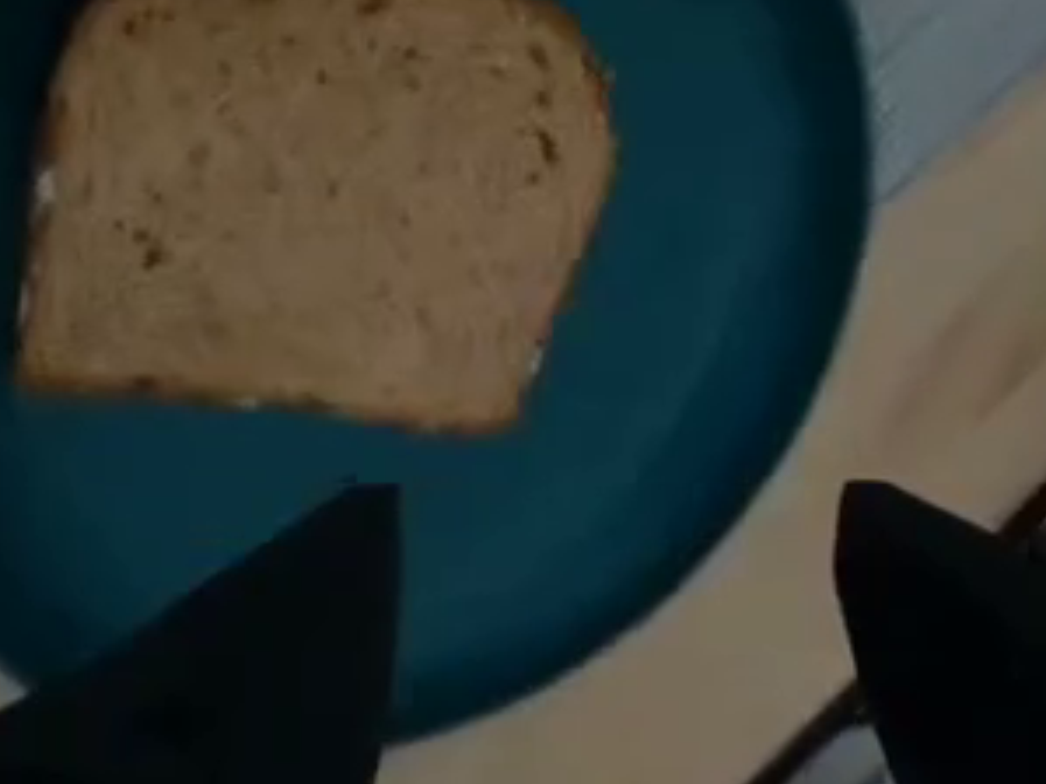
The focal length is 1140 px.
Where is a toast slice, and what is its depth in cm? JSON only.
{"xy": [327, 159], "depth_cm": 20.8}
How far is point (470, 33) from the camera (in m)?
0.213
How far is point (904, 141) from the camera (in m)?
0.308
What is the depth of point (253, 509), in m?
0.237
